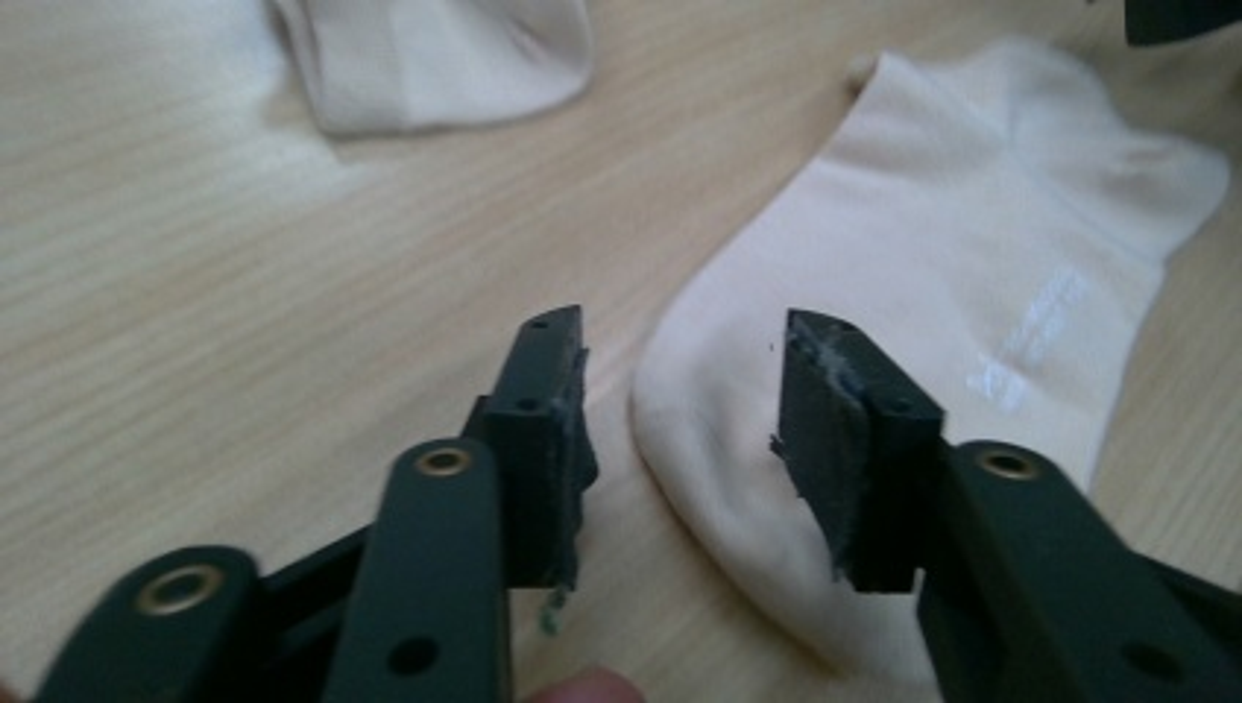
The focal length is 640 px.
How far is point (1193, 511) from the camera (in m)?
0.12
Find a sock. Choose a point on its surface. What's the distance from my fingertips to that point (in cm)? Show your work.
Where the fingertips would meet: pixel (675, 393), depth ≈ 11.4 cm
Sock: pixel (979, 221), depth ≈ 15.5 cm
Ahead = object depth − fingertip depth = 15.5 − 11.4 = 4.1 cm
Right of the fingertips ≈ 7.8 cm
Down from the fingertips ≈ -4.0 cm
Straight-line distance = √(ahead² + right² + down²) = √(4.1² + 7.8² + (-4.0)²) = 9.7 cm
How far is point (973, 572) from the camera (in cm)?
6.2
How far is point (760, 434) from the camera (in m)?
0.11
